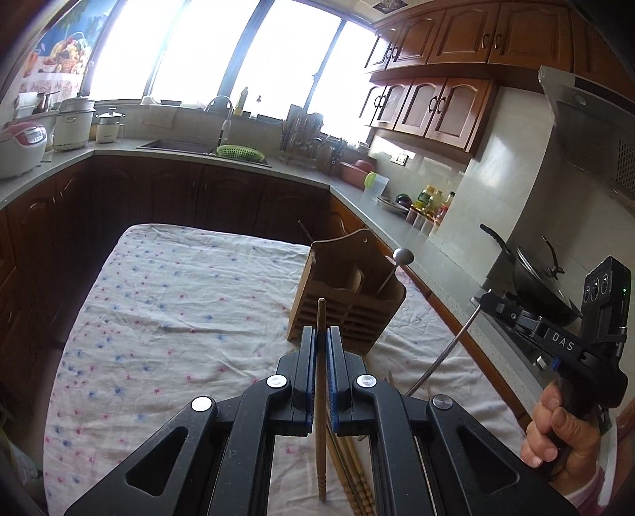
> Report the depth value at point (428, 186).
Its depth is about 1.45 meters.
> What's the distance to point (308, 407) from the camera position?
Depth: 0.07 meters.
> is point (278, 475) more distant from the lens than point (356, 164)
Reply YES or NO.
NO
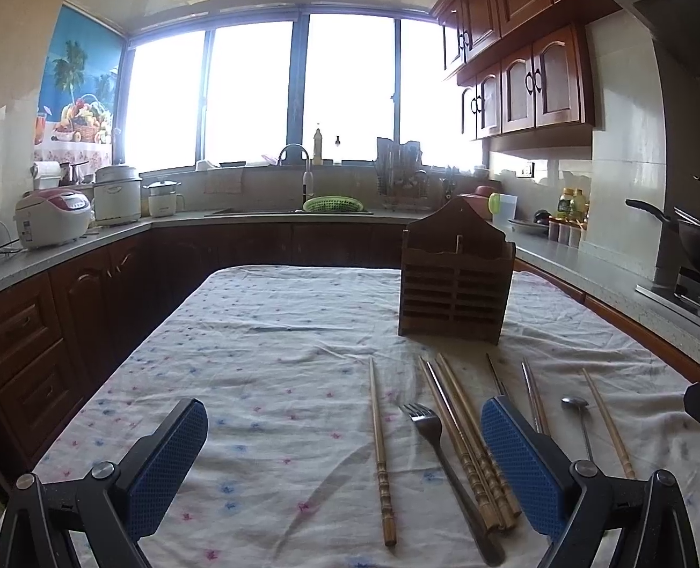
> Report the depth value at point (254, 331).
Its depth is about 0.48 meters.
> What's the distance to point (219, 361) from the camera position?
Depth: 0.39 meters.
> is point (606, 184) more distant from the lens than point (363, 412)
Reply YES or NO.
YES
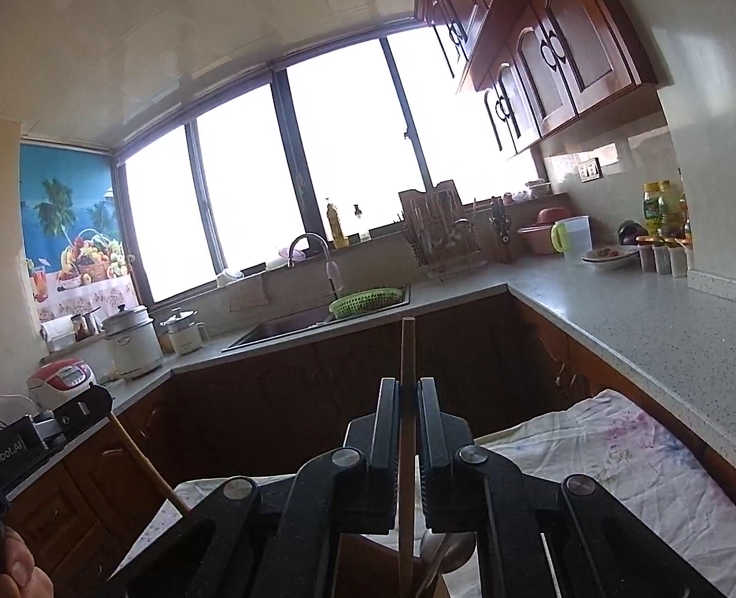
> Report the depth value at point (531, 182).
Its depth is about 1.50 meters.
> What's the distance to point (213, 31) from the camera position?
Depth: 1.15 meters.
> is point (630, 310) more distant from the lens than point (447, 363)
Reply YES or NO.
NO
